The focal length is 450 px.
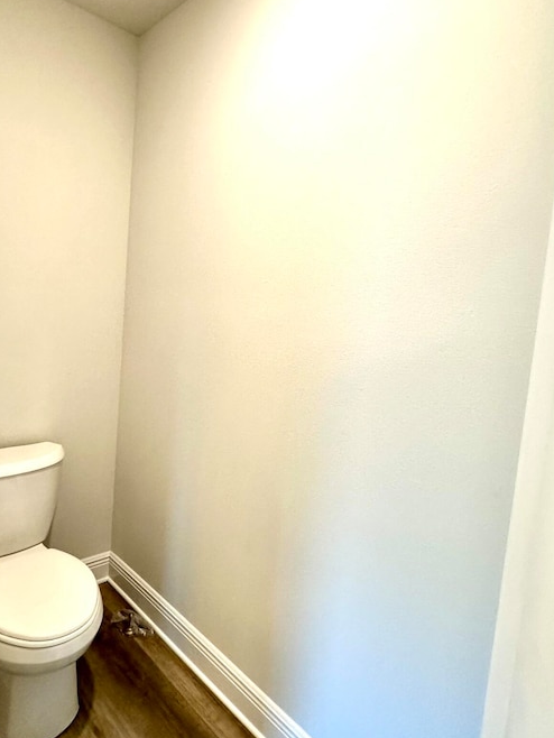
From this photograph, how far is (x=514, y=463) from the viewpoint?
89cm

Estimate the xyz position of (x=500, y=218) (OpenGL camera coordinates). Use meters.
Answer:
(0.44, 0.30, -0.89)

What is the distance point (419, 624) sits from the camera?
41.1 inches

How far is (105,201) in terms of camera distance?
1828 mm

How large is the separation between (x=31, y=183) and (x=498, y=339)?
165cm

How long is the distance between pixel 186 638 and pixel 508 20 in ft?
6.57

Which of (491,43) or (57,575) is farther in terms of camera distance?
(57,575)

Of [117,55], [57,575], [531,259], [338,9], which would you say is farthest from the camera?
[117,55]

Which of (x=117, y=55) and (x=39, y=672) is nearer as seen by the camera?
(x=39, y=672)

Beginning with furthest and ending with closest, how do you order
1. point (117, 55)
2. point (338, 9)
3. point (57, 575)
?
point (117, 55) > point (57, 575) > point (338, 9)

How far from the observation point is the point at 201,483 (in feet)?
5.19

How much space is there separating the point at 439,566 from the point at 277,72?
4.45ft

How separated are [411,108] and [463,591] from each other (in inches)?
41.4

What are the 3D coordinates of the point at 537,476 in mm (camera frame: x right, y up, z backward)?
(290, -119, -518)

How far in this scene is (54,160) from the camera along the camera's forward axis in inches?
65.5

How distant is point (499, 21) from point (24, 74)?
1.54 meters

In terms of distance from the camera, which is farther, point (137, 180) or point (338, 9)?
point (137, 180)

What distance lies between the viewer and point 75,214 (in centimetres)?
175

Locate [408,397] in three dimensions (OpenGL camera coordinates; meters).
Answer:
(0.30, -0.06, -1.04)

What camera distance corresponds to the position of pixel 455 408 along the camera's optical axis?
97cm

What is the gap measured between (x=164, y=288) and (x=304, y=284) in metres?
0.71

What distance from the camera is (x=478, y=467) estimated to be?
941 millimetres

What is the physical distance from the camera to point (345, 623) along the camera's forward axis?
1184mm
